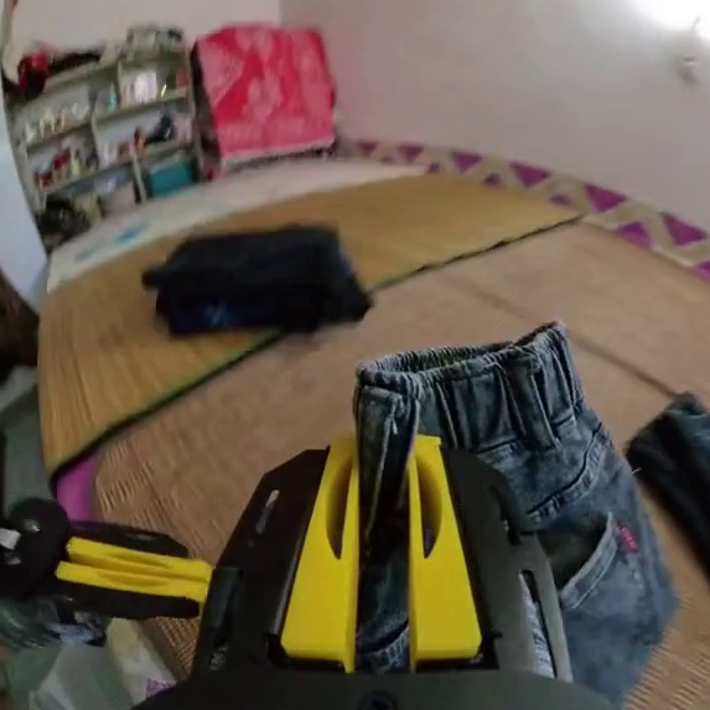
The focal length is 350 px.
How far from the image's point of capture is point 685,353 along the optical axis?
1.949 feet

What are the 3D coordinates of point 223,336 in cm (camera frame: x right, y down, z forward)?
(-24.4, -4.1, 64.0)

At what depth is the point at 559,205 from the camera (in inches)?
62.10

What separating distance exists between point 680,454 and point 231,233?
0.928 metres

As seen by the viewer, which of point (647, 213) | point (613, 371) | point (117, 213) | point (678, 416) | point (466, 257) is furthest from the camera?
point (117, 213)

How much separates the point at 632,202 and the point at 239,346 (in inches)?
70.51

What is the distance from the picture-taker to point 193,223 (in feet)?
4.678

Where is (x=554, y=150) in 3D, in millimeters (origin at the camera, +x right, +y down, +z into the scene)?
(963, -1110, 1500)

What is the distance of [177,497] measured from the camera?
0.379 meters

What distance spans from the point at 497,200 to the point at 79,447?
1719mm

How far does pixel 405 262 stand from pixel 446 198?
0.778 m

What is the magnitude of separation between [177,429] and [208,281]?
285mm

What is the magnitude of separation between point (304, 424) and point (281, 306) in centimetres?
24.9

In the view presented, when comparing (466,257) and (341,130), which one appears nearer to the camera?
(466,257)

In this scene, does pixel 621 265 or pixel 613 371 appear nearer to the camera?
pixel 613 371

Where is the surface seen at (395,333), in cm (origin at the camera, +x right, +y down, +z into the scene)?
(7.0, -3.8, 61.6)

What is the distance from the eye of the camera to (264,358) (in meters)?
0.580

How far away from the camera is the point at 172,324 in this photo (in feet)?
2.151

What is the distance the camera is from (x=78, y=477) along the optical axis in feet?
1.339

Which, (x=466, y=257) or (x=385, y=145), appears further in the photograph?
(x=385, y=145)

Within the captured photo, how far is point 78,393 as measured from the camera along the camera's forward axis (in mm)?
553

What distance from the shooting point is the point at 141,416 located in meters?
0.492

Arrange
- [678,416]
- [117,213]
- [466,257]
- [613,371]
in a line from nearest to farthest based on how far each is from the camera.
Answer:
[678,416]
[613,371]
[466,257]
[117,213]
